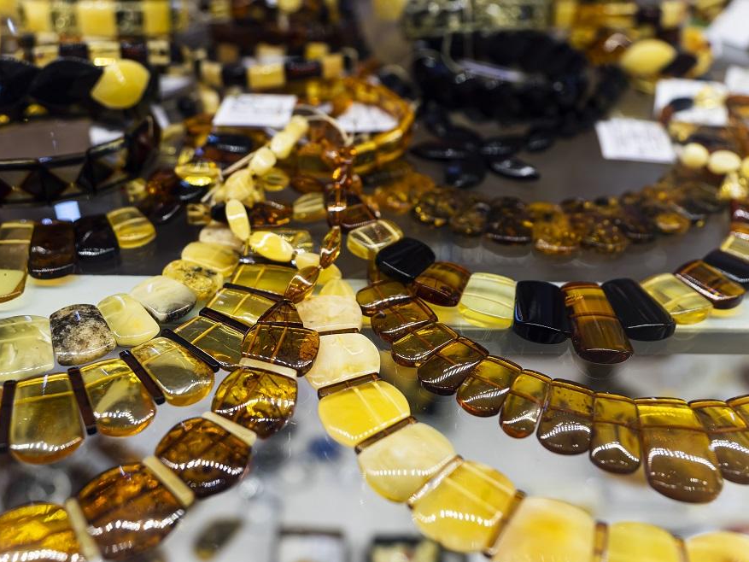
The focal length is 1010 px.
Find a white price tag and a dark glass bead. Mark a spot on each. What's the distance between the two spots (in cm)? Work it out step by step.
White price tag: at (255, 111), depth ≈ 34.0 cm
Dark glass bead: at (638, 311), depth ≈ 26.8 cm
Difference across the image ≈ 12.7 cm
Depth difference = 34.0 − 26.8 = 7.2 cm
Straight-line distance = √(difference across the image² + depth difference²) = √(12.7² + 7.2²) = 14.6 cm
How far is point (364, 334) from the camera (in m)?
0.266
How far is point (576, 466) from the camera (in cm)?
23.3
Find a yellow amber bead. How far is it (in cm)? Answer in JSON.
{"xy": [546, 554], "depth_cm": 21.0}
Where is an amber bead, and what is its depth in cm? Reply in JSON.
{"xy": [21, 559], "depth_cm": 20.5}
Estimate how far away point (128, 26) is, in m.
0.368
